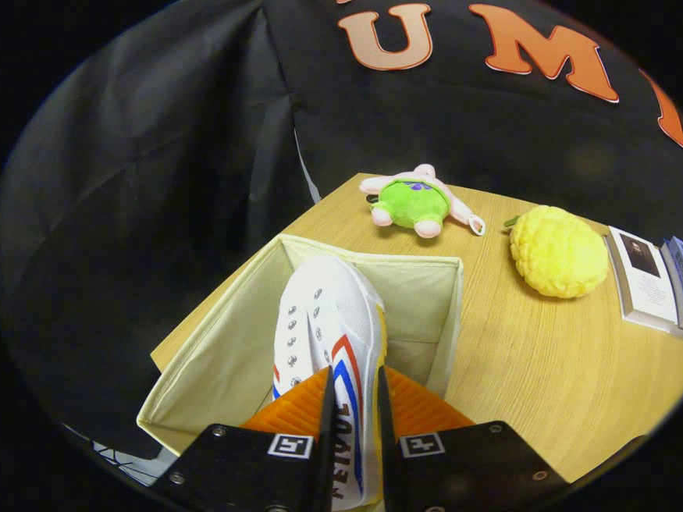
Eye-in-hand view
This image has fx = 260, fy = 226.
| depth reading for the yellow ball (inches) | 10.1 |
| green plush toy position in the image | column 414, row 201 |
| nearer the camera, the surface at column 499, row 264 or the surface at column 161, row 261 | surface at column 499, row 264 |
